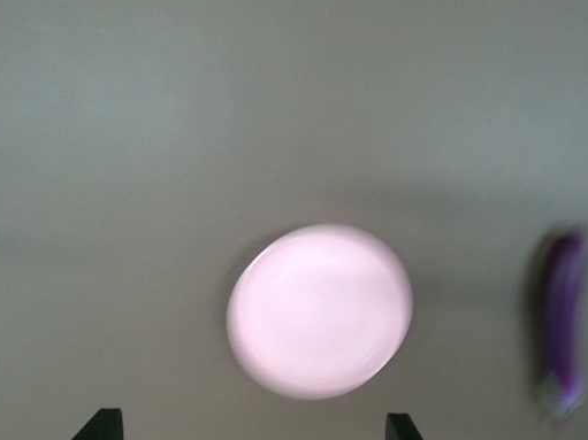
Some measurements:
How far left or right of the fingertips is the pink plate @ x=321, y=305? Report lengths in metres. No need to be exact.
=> I need to move sideways to line up with the pink plate, and the move is 0.05 metres right.
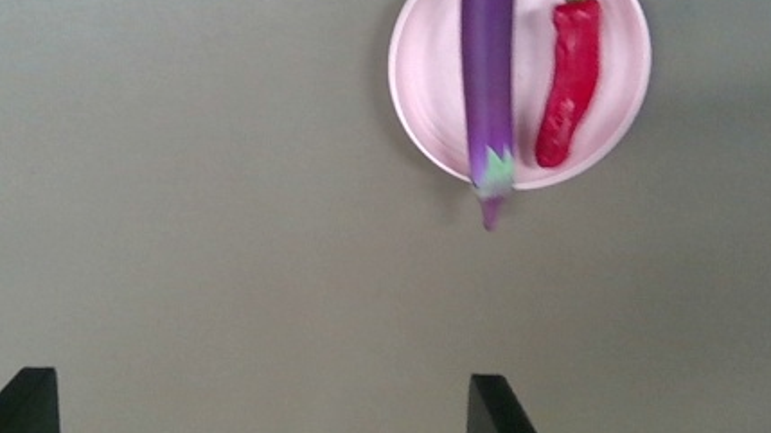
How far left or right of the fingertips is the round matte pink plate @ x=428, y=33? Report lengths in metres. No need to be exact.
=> I need to move sideways to line up with the round matte pink plate, and the move is 0.11 metres right.
